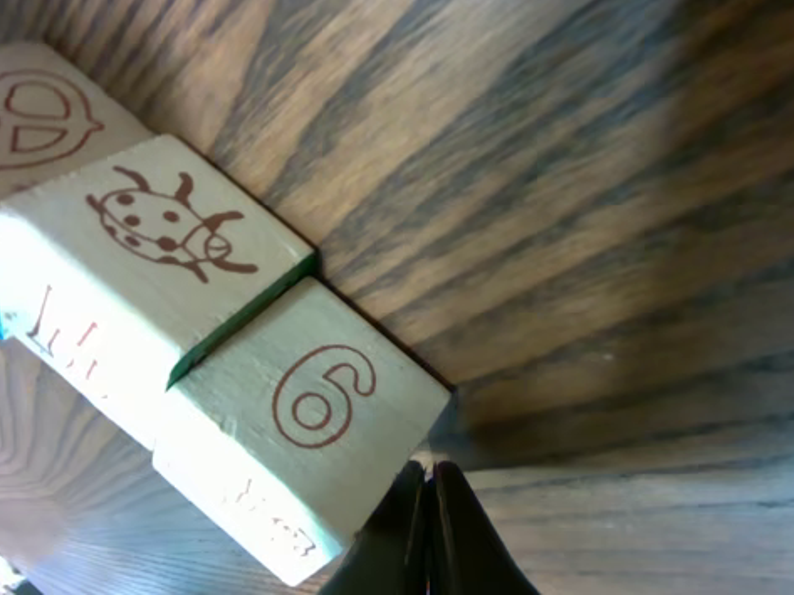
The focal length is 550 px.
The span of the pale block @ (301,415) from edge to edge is 1.2 inches.
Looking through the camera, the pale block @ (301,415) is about 3.0 inches away.
